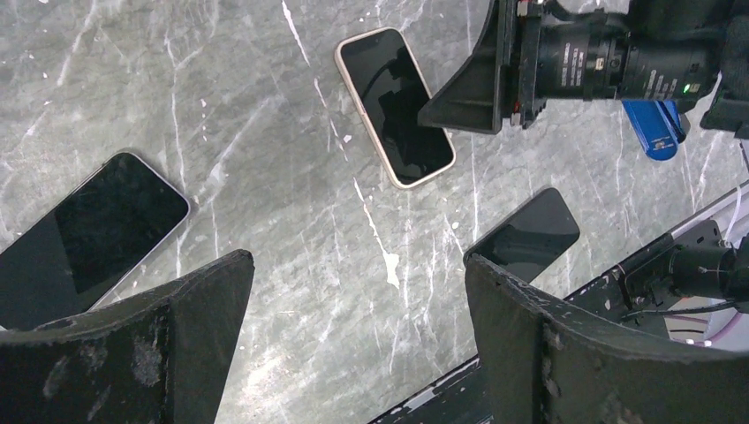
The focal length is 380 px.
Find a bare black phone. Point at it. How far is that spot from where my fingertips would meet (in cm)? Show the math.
Where the fingertips would meet: at (357, 259), depth ≈ 14.9 cm
Bare black phone: at (530, 233), depth ≈ 42.4 cm
Forward = object depth − fingertip depth = 42.4 − 14.9 = 27.5 cm
Right of the fingertips ≈ 18.1 cm
Down from the fingertips ≈ 0.4 cm
Distance = √(forward² + right² + down²) = √(27.5² + 18.1² + 0.4²) = 32.9 cm
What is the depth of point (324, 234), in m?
0.351
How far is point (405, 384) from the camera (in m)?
0.369
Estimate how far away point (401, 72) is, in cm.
37.5
